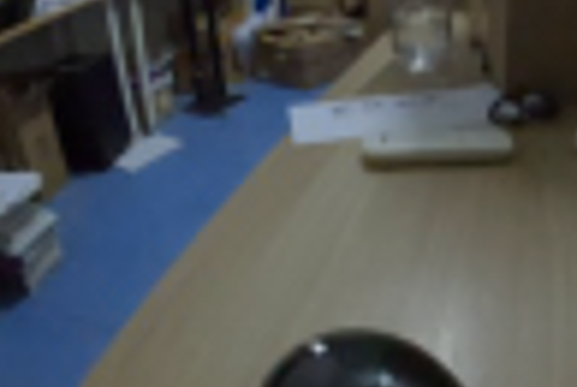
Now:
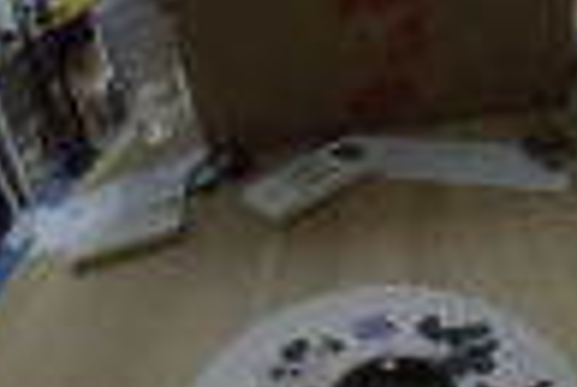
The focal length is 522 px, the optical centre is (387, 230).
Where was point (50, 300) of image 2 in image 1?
[346, 191]
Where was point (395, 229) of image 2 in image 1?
out of view
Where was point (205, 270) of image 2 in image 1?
[556, 198]
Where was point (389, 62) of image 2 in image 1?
out of view
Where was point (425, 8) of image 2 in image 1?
out of view
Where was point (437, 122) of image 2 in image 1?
out of view
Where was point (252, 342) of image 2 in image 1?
out of view
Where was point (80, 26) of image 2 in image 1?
out of view
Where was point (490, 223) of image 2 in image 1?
out of view
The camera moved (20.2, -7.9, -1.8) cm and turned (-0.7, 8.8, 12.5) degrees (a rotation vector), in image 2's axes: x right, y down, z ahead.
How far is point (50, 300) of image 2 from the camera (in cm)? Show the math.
Match in image 1: (346, 191)
Lens distortion: too large to triangulate
Depth by eye ≈ 38.1 cm
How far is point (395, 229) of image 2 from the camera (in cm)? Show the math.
Match in image 1: out of view, so can't triangulate
Depth by eye ≈ 41.3 cm
